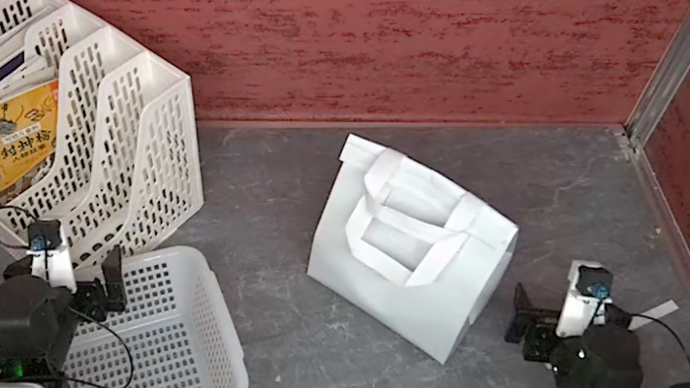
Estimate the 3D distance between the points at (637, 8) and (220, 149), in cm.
69.7
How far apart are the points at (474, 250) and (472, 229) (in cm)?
3.3
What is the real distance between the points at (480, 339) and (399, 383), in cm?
13.4
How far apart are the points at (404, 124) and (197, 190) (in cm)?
42.1
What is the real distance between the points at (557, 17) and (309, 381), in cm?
67.6
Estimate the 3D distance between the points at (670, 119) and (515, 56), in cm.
29.4
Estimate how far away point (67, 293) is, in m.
0.825
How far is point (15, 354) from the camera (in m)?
0.719
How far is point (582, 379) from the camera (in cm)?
73.9
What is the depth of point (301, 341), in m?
0.972
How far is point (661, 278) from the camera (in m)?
1.059
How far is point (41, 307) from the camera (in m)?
0.717
